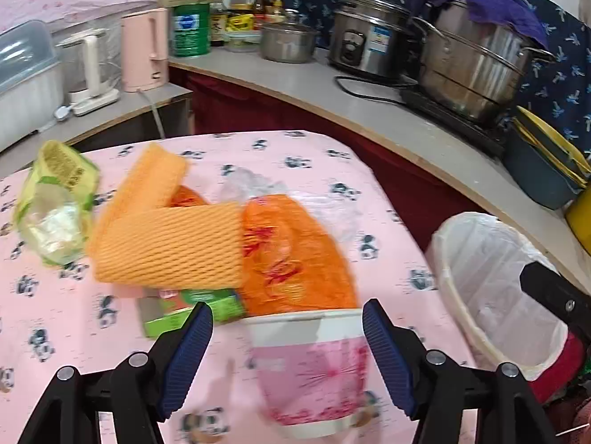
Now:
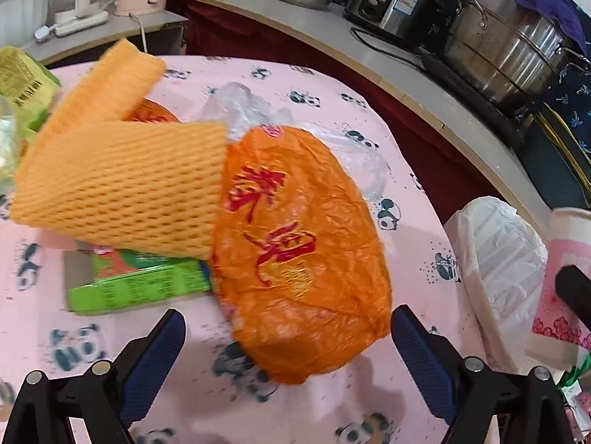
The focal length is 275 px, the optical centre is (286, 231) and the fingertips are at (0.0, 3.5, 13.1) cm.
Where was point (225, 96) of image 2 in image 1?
[234, 180]
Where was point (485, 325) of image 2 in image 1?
[460, 322]
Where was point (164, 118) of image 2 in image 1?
[193, 199]
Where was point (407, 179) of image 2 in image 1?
[385, 216]
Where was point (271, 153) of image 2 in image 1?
[263, 216]
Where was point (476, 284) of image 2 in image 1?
[449, 290]
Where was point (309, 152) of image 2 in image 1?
[287, 210]
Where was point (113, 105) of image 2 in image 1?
[156, 195]
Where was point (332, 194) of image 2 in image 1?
[305, 233]
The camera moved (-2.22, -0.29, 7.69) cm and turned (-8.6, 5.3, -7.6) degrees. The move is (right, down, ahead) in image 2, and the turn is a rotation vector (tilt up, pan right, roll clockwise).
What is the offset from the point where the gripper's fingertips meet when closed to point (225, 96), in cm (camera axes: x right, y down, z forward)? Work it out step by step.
Same point in image 1: (234, 180)
Lens distortion: too large to triangulate
Depth: about 16.9 cm
Right of the camera: about -4.1 cm
Down from the camera: about -9.2 cm
From the fingertips = (right, down, depth) - fingertips = (-4.1, -9.2, 16.9) - (0.0, 3.5, 13.1) = (-4.1, -12.7, 3.8) cm
Is that point where the fingertips would close? no
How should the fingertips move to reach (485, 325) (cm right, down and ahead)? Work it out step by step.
Same point in image 1: (460, 322)
Lens distortion: too large to triangulate
Depth: about 17.1 cm
Right of the camera: about 16.2 cm
Down from the camera: about 7.7 cm
From the fingertips = (right, down, depth) - fingertips = (16.2, 7.7, 17.1) - (0.0, 3.5, 13.1) = (16.2, 4.2, 4.0) cm
Is that point where the fingertips would close? no
